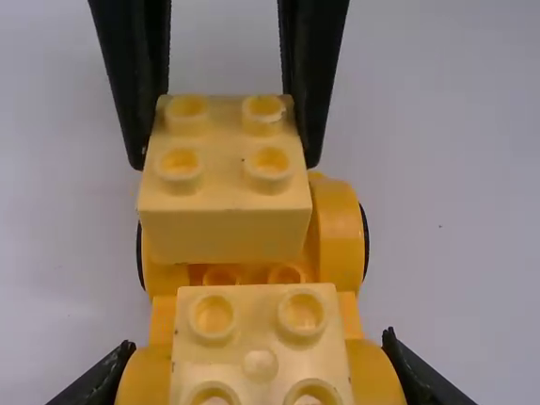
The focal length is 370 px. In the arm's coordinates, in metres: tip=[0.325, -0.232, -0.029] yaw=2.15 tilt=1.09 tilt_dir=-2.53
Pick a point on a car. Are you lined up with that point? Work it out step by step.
Car: at (340, 231)
Spot straight below the gripper: (248, 363)
Error right in the image ~ 0.024 m
Error up in the image ~ 0.026 m
Image right, in the arm's axes = (cos(yaw), sin(yaw)) = (cos(2.15), sin(2.15)) = (-0.547, 0.837)
Image up, in the arm's axes = (-sin(yaw), cos(yaw)) = (-0.837, -0.547)
Move = error right * image right + error up * image up = 0.024 * (-0.547, 0.837) + 0.026 * (-0.837, -0.547) = (-0.035, 0.006) m
Goal = tip + move = (0.325, -0.232) + (-0.035, 0.006) = (0.290, -0.226) m
Distance to move = sqrt((-0.035)**2 + 0.006**2) = 0.036 m
Lined up (within 0.02 m)? 0.036 >= 0.02, so no
